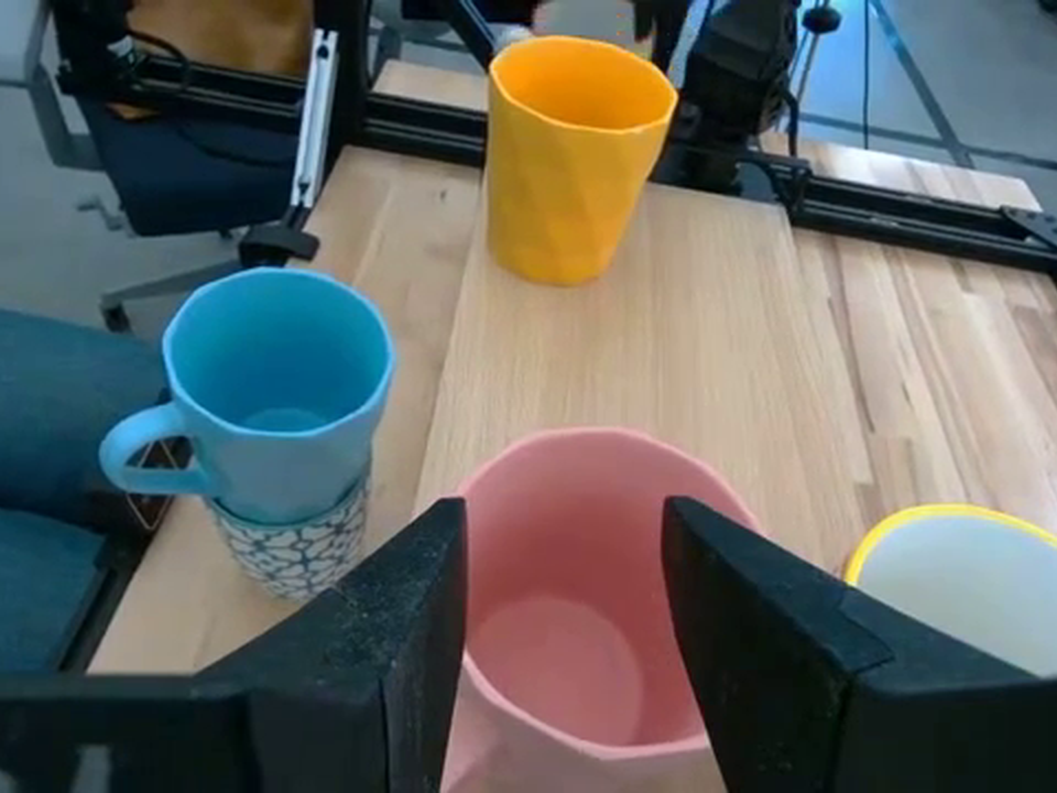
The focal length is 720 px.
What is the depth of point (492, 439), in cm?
31.5
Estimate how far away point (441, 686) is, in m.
0.08
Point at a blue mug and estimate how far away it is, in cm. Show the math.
Pixel: (278, 342)
Endpoints: (222, 505), (281, 270)
Size in the image = √((281 − 222)² + (505 − 270)²) = 242 px
Physical size ≈ 10.4 cm
Distance = focal length × physical size ÷ size in the image = 720 × 10.4 ÷ 242 = 30.9 cm
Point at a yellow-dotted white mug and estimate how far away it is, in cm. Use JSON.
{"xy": [963, 565], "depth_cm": 19.1}
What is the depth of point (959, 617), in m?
0.20
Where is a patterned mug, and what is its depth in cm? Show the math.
Pixel: (298, 553)
Endpoints: (234, 553), (362, 532)
Size in the image = √((362 − 234)² + (553 − 532)²) = 130 px
Physical size ≈ 6.3 cm
Distance = focal length × physical size ÷ size in the image = 720 × 6.3 ÷ 130 = 34.9 cm
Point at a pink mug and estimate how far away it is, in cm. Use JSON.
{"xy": [547, 516], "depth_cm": 22.2}
